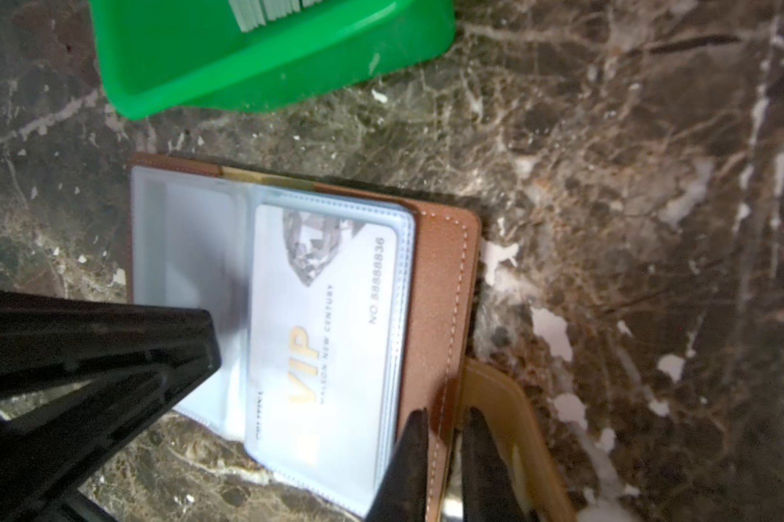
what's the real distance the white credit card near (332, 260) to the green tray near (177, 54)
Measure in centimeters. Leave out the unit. 7.3
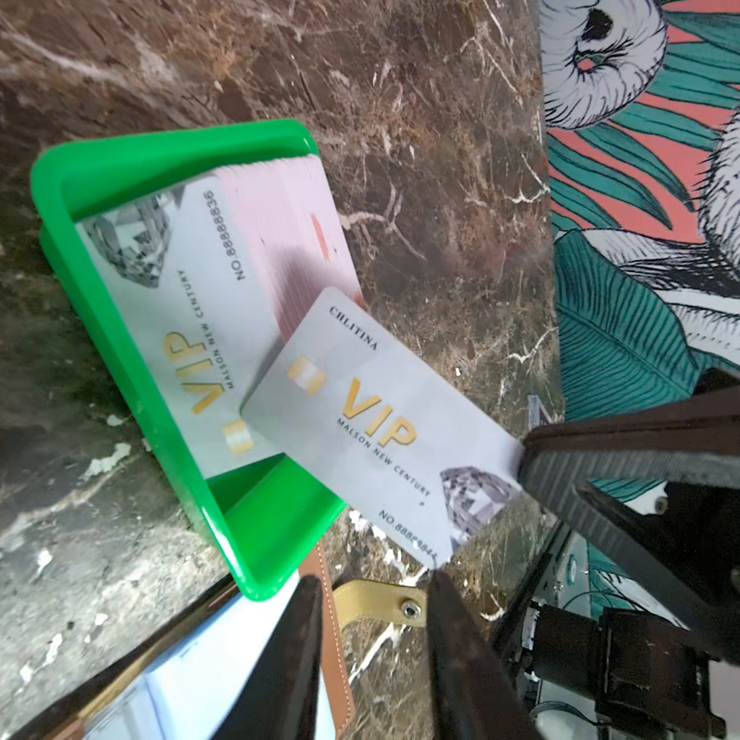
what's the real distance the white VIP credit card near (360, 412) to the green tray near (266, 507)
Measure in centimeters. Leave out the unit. 7.0
